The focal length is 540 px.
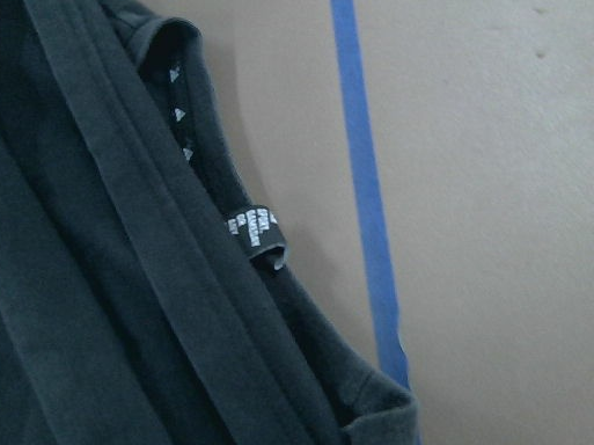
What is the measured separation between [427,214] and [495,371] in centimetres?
6.0

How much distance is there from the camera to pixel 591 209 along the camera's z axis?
0.184 meters

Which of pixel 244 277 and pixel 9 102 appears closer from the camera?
pixel 244 277

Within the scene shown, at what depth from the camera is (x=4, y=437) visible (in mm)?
185

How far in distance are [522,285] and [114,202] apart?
14.2 cm

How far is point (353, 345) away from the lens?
188mm

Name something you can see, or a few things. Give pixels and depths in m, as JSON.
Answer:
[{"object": "small white-print tag", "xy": [255, 227], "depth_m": 0.188}]

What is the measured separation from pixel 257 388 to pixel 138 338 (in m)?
0.046

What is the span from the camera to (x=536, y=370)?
0.170 meters

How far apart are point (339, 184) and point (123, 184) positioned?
0.264 ft

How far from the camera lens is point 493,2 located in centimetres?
22.3

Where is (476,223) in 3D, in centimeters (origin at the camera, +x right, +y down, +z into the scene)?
(6.5, 0.0, 19.3)

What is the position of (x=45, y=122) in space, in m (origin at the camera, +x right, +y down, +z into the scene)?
(-0.099, -0.039, 0.216)

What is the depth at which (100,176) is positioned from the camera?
7.74 inches

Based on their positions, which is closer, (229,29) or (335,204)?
(335,204)

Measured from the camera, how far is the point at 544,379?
0.168m

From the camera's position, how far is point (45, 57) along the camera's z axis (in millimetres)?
222

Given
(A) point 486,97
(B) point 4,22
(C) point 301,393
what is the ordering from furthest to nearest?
(B) point 4,22, (A) point 486,97, (C) point 301,393
